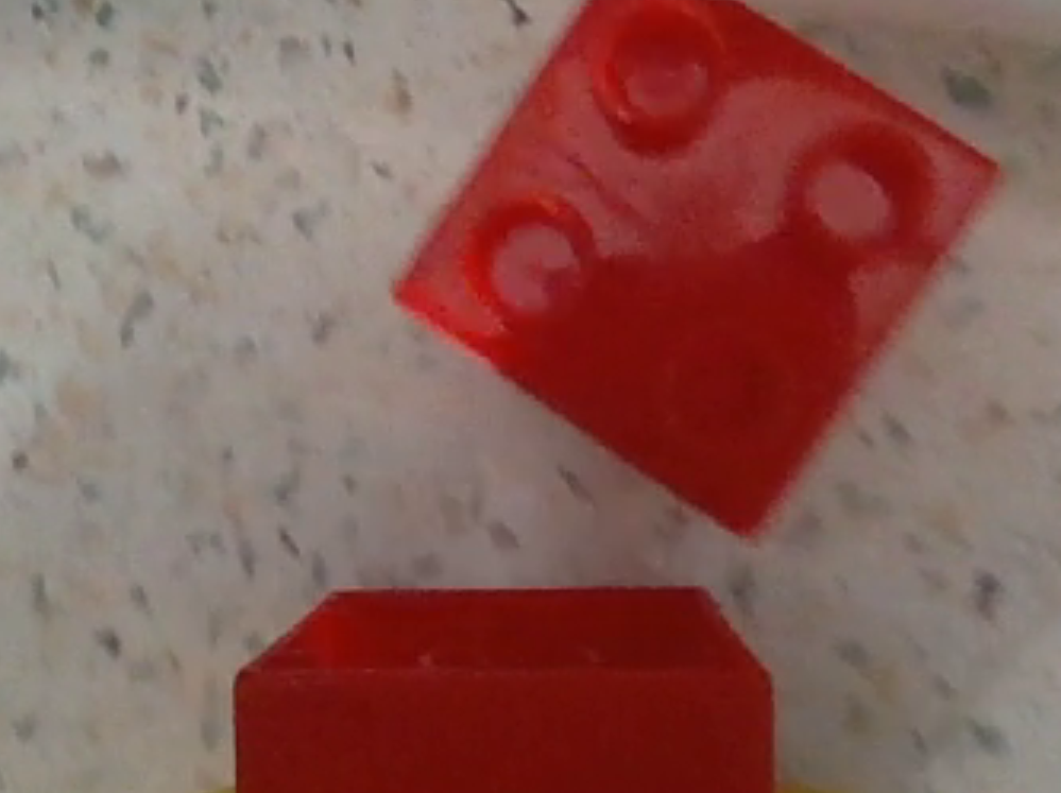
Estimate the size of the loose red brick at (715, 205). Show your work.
True size ≈ 3.1 cm
Edges: (571, 420), (818, 53)
Size in the image = √((818 − 571)² + (420 − 53)²) = 442 px
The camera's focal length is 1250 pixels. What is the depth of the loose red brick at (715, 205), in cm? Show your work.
Distance = focal length × true size ÷ size in the image = 1250 × 3.1 ÷ 442 = 8.8 cm
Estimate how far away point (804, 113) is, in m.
0.086
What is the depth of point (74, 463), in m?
0.112
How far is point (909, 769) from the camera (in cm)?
10.4
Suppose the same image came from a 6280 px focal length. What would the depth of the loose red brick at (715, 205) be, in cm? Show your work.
Distance = focal length × true size ÷ size in the image = 6280 × 3.1 ÷ 442 = 44.0 cm
